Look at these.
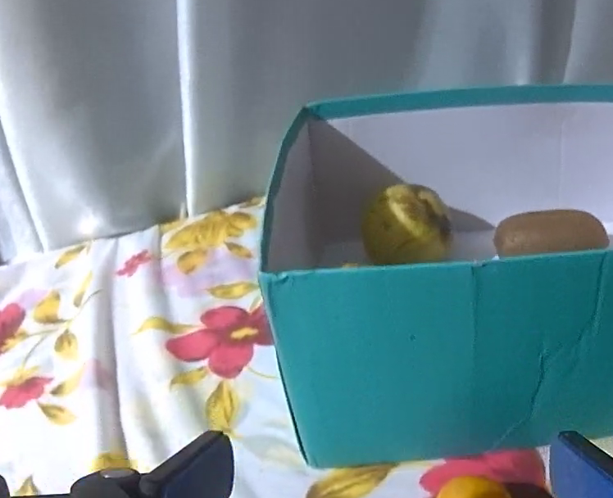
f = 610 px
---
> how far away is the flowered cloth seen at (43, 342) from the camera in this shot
about 39.1 centimetres
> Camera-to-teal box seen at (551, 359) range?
about 22.5 centimetres
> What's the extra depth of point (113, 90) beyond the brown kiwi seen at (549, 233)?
about 8.6 centimetres
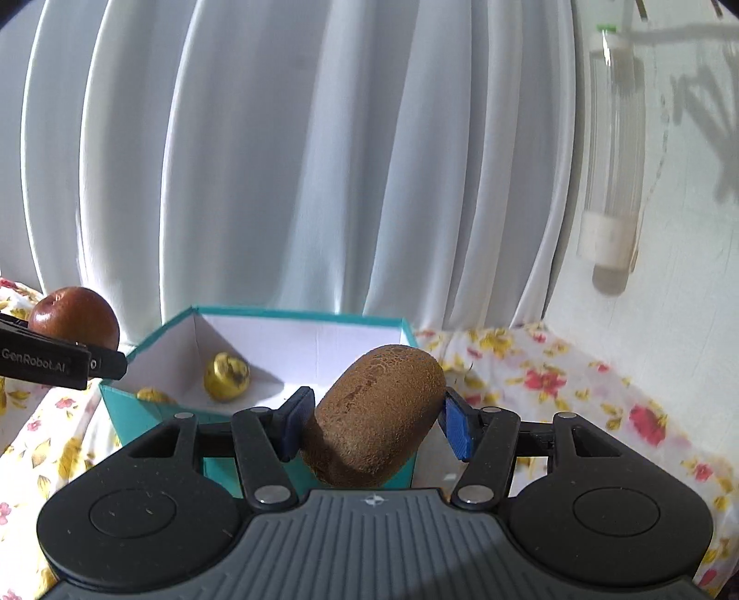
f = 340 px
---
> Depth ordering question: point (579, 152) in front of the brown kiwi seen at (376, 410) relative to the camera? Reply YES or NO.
NO
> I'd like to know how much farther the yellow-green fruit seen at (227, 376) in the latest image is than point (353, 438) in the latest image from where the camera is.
about 27.5 centimetres
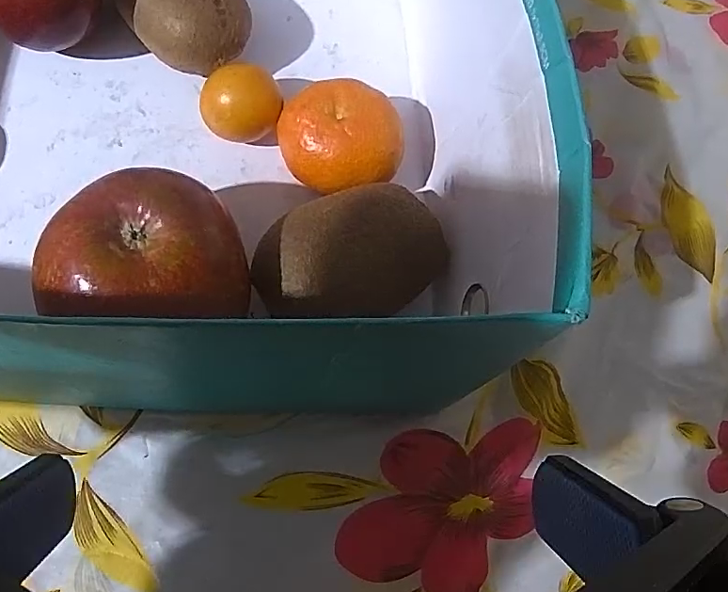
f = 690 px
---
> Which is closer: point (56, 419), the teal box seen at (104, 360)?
the teal box seen at (104, 360)
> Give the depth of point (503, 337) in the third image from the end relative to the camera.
about 22.0 centimetres
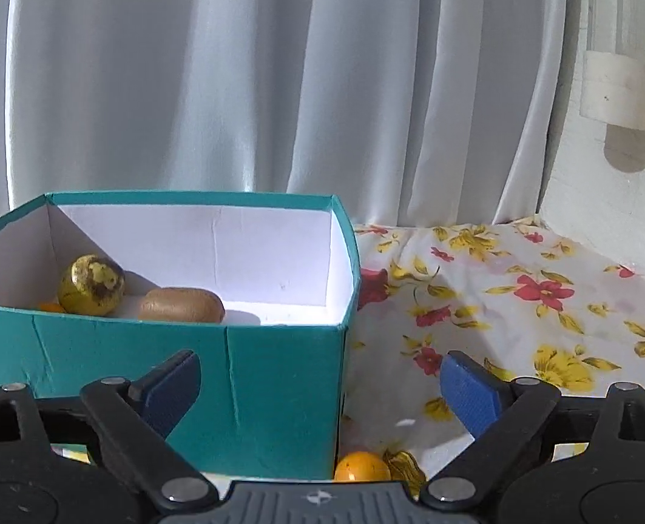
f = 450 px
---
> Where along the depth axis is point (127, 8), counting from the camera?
about 39.5 centimetres
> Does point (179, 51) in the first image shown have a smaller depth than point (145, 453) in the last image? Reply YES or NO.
NO
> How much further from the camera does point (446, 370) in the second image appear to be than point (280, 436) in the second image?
about 40.4 centimetres
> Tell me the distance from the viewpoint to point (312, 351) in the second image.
about 42.8 centimetres
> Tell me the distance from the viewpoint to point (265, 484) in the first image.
about 26.5 centimetres
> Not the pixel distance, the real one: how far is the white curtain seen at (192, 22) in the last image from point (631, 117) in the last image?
about 48.7 centimetres
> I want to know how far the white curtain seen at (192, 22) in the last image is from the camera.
about 42.6 centimetres
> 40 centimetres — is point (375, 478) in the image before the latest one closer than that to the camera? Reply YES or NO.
YES
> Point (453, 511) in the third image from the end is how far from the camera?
about 5.1 centimetres
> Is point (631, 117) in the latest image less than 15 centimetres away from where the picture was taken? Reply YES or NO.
NO
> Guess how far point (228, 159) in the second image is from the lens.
about 42.7 centimetres
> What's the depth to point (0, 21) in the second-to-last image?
about 22.8 centimetres
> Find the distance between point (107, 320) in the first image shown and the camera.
about 39.6 centimetres
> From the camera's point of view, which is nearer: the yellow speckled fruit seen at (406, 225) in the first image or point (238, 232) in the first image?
the yellow speckled fruit seen at (406, 225) in the first image
